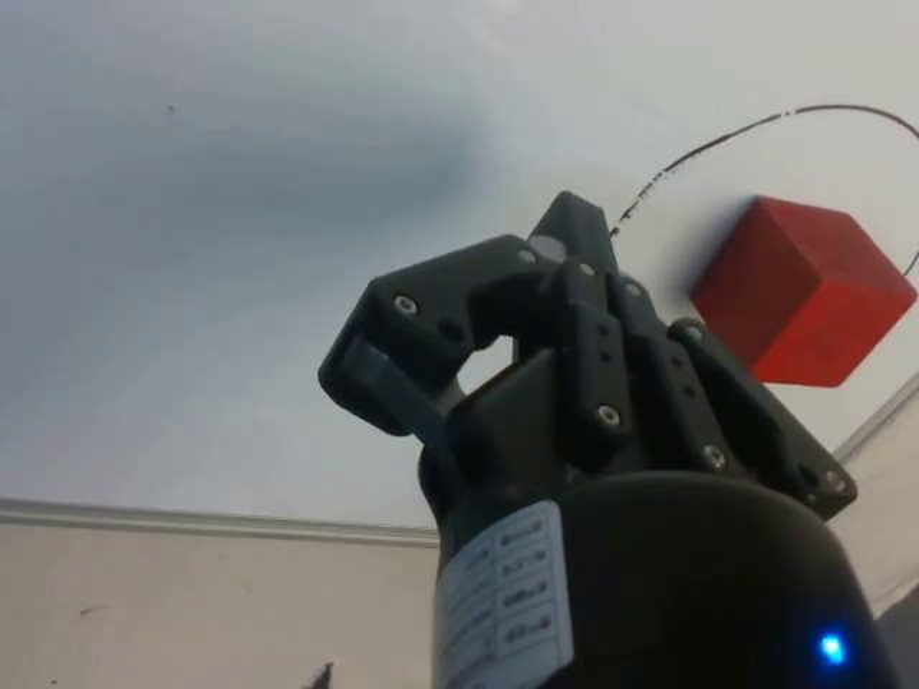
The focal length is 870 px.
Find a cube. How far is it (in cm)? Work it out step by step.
Pixel: (801, 293)
Edges: (732, 226), (863, 357)
Size in the image = sqrt((863 - 732)^2 + (357 - 226)^2) = 185 px
Actual size: about 7.1 cm
Distance = focal length * actual size / size in the image = 870 * 7.1 / 185 = 33.4 cm
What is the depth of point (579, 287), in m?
0.177
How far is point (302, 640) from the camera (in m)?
0.516
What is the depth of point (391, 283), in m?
0.155
